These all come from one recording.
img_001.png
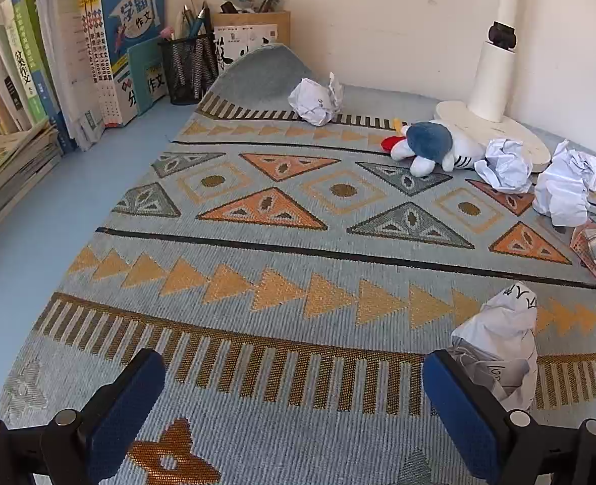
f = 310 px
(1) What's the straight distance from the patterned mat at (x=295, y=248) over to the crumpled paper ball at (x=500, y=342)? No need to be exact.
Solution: About 121 mm
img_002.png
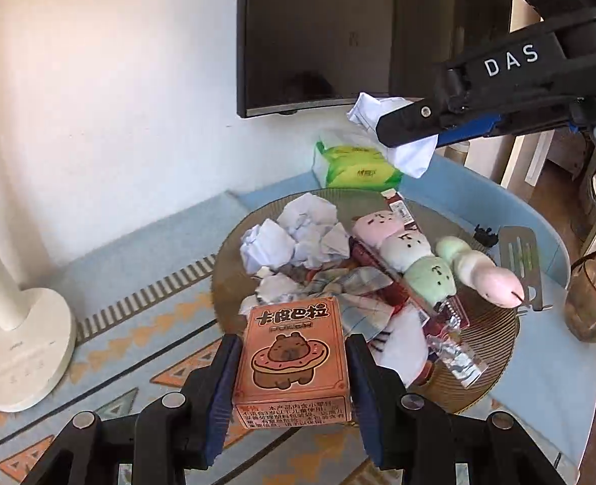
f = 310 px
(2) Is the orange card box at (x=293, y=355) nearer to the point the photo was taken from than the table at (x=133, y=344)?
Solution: Yep
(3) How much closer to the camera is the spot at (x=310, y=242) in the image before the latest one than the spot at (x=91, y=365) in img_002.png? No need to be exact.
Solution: 44 mm
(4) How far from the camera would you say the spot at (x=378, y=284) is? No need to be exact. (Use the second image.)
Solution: About 226 mm
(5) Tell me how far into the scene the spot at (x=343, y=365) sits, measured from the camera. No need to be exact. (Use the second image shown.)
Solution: About 98 mm
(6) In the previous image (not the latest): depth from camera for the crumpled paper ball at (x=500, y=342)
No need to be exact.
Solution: About 97 mm
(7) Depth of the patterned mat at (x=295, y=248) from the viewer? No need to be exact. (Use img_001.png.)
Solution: About 182 mm
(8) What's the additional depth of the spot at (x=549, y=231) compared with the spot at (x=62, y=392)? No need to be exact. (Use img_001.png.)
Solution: About 87 mm
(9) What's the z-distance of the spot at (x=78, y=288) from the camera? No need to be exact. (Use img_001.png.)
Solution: About 158 mm
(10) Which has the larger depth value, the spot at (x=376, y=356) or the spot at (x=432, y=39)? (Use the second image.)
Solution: The spot at (x=432, y=39)
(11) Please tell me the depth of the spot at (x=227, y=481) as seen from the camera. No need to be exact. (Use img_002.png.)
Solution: About 171 mm
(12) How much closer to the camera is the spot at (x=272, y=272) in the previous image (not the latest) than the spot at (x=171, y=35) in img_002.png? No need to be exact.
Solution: 109 mm
